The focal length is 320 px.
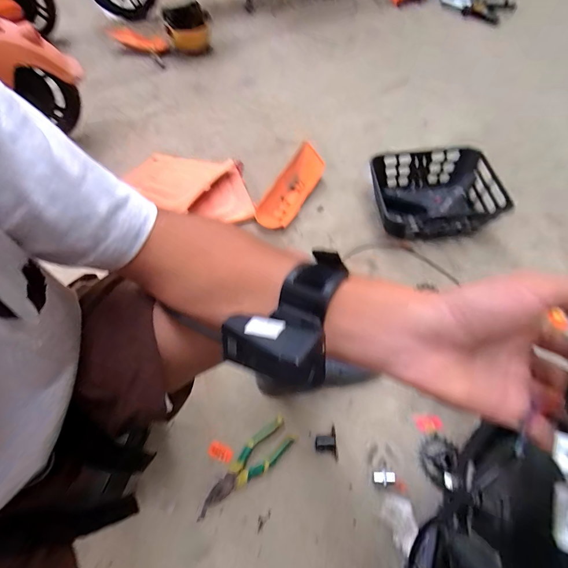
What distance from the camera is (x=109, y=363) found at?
32.6cm

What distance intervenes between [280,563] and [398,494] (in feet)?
0.77

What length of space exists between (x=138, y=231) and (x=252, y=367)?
14.8 centimetres

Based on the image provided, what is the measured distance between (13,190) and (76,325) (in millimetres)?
145

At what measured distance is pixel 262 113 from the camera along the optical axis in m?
1.30

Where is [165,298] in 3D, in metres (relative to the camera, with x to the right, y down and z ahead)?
(-0.100, 0.012, 0.272)

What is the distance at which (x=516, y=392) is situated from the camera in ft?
0.65

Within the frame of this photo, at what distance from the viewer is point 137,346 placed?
0.33 m

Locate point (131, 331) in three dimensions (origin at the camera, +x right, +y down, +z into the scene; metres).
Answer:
(-0.156, 0.049, 0.328)

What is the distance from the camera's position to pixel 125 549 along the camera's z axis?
0.56 metres

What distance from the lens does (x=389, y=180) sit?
99.1 cm

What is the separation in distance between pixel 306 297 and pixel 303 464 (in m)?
0.53

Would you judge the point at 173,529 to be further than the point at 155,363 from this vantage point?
Yes

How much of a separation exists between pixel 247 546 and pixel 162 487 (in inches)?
7.65

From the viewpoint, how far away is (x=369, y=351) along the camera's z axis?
198mm

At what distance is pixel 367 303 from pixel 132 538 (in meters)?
0.66

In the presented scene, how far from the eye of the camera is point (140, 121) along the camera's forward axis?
1326 millimetres

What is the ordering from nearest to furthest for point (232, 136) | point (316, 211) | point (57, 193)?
point (57, 193)
point (316, 211)
point (232, 136)

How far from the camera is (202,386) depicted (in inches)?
27.71

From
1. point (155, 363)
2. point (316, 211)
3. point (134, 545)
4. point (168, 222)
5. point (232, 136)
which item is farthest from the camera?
point (232, 136)

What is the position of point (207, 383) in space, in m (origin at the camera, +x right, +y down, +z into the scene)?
(-0.168, 0.218, 0.707)

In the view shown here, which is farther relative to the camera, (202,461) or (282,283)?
(202,461)

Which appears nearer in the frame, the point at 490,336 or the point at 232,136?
the point at 490,336
